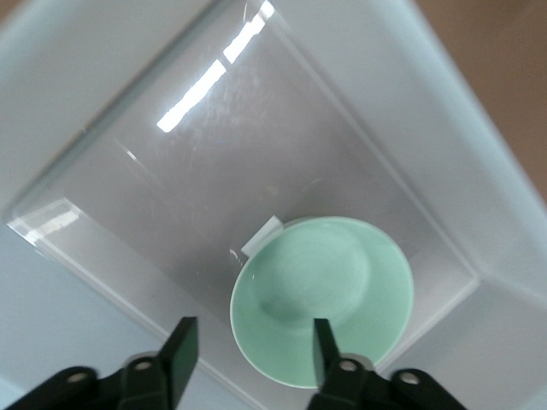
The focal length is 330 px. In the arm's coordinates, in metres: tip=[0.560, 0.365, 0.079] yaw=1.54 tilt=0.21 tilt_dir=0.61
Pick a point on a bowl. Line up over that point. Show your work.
Bowl: at (323, 295)
Going straight down, the gripper lands at: (248, 268)
Error right in the picture ≈ 0.059 m
Error up in the picture ≈ -0.032 m
Picture right, in the arm's axes = (cos(yaw), sin(yaw)) = (cos(1.54), sin(1.54)) = (0.031, 1.000)
Picture up, in the arm's axes = (-sin(yaw), cos(yaw)) = (-1.000, 0.031)
Move = error right × picture right + error up × picture up = 0.059 × (0.031, 1.000) + (-0.032) × (-1.000, 0.031) = (0.034, 0.058) m
New position = tip + move = (0.560, 0.365) + (0.034, 0.058) = (0.594, 0.423) m
Distance to move = √(0.034² + 0.058²) = 0.067 m
Lined up before the move (within 0.02 m)? 0.067 ≥ 0.02, so no
